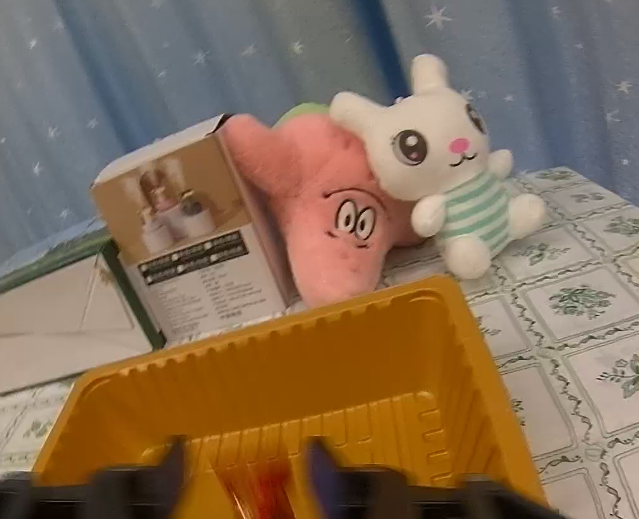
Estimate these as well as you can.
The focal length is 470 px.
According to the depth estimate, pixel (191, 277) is 43.8cm from the camera.
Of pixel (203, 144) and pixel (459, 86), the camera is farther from pixel (459, 86).
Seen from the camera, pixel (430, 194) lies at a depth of 38.5cm.
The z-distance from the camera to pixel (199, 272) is 43.5cm.
